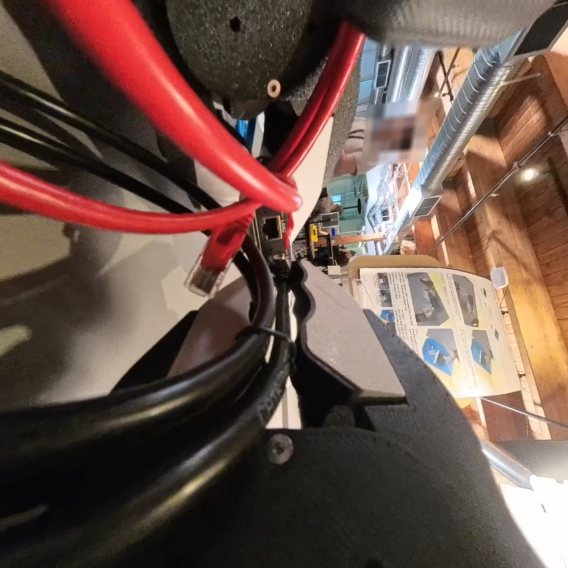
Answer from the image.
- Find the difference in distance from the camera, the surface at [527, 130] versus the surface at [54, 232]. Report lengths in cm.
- 278.6 centimetres.
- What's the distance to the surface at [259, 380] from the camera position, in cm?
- 6.5 centimetres.
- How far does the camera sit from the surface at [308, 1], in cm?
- 8.3 centimetres.
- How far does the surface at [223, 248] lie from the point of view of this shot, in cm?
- 8.5 centimetres.
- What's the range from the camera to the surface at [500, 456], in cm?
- 233.9 centimetres.
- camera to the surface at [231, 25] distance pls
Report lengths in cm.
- 8.2 centimetres.
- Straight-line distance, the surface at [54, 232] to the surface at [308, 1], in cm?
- 12.2 centimetres.
